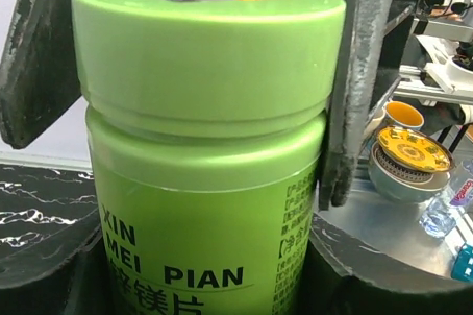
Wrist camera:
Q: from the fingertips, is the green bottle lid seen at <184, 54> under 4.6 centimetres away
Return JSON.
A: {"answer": false}
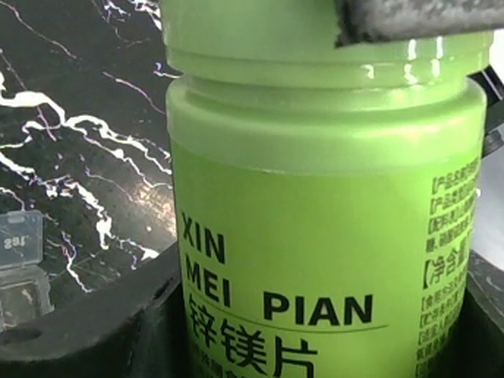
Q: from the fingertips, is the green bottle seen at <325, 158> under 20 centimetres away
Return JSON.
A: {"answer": true}
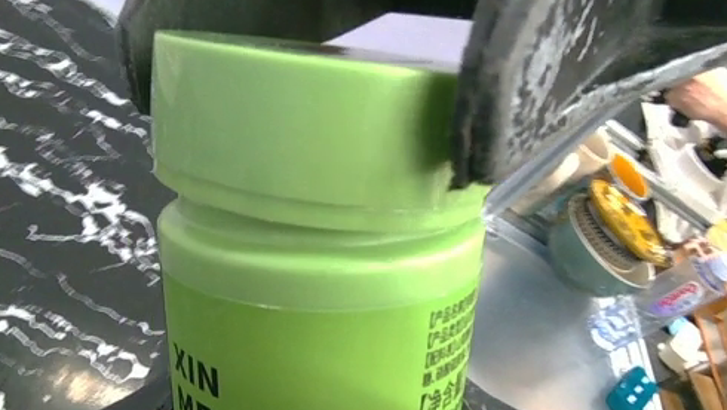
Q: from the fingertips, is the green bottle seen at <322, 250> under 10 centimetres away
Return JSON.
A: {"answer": true}
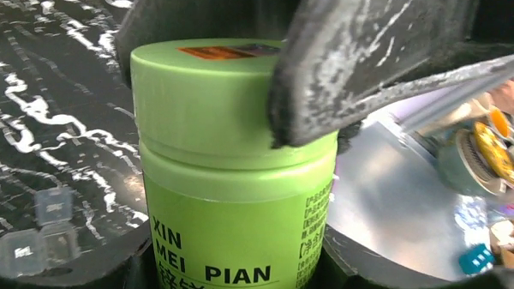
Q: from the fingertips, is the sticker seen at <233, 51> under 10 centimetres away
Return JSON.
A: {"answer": true}
